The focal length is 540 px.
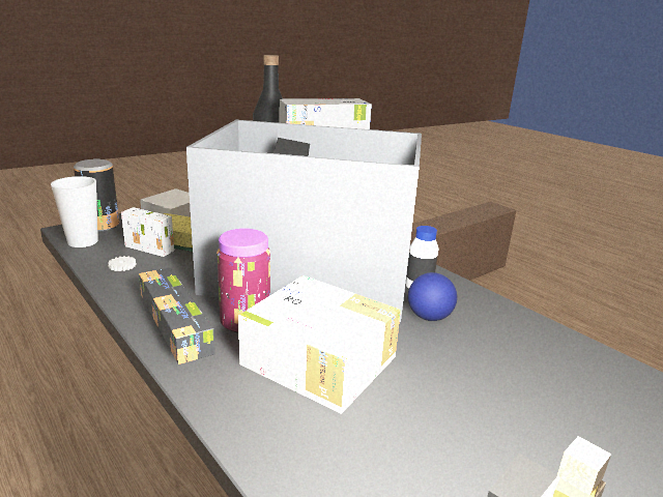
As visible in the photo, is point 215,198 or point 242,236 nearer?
point 242,236

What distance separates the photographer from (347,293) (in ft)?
2.190

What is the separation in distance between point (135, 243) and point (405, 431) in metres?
0.581

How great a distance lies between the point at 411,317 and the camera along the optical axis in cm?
75.8

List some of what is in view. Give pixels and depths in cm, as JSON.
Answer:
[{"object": "jar", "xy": [241, 273], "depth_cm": 65.6}, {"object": "bottle", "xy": [422, 254], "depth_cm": 80.2}, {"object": "box", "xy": [177, 316], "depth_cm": 65.7}, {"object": "cube", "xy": [583, 465], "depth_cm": 35.6}]

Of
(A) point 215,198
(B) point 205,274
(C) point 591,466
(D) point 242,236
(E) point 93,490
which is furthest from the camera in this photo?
(E) point 93,490

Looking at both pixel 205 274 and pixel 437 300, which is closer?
pixel 437 300

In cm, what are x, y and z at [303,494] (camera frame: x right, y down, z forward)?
(-2.5, 21.7, 47.3)

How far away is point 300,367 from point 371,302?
0.407 feet

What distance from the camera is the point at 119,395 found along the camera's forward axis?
1515 millimetres

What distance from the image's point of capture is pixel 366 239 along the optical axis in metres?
0.704

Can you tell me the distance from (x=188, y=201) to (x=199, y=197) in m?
0.340

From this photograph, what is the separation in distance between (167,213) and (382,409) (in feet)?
1.923

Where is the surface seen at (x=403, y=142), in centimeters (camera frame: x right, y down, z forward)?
(11.2, -16.5, 83.9)

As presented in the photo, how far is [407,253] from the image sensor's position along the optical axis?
0.702 m

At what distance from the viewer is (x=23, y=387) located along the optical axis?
4.985 ft

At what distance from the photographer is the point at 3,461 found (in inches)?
50.20

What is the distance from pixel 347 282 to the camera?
73.3 cm
